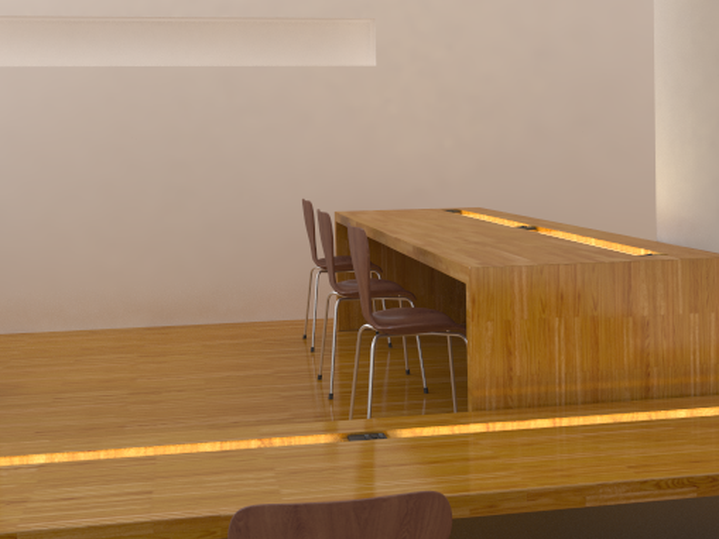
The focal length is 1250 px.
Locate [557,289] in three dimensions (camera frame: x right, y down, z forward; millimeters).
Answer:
(529, 55, 3329)

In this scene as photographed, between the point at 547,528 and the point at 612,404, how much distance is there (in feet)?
1.21

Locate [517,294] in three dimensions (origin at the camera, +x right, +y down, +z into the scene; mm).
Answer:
(420, 66, 3315)

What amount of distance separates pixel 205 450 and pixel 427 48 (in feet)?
13.9

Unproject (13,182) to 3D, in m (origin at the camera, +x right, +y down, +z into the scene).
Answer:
(-1.78, -0.46, 6.67)

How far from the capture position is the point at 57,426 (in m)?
4.42

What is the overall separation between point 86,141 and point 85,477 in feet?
13.6

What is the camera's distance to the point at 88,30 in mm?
6863

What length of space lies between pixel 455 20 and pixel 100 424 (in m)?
3.42

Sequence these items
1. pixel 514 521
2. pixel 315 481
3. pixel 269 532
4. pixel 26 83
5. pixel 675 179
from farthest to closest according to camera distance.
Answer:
pixel 26 83, pixel 675 179, pixel 514 521, pixel 315 481, pixel 269 532

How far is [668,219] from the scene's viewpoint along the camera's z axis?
396 centimetres

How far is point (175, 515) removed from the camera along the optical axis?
2.47 meters

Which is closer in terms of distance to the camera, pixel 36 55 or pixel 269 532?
pixel 269 532

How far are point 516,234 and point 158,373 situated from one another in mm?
1781

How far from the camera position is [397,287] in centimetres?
503

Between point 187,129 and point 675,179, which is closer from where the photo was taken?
point 675,179

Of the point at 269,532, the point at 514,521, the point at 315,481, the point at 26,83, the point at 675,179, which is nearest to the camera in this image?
the point at 269,532

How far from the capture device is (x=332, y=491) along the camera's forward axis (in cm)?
259

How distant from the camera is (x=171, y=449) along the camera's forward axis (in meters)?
3.07

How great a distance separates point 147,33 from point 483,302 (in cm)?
413

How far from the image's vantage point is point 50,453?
9.94 ft

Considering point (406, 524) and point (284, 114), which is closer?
point (406, 524)

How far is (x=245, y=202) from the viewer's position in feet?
22.4
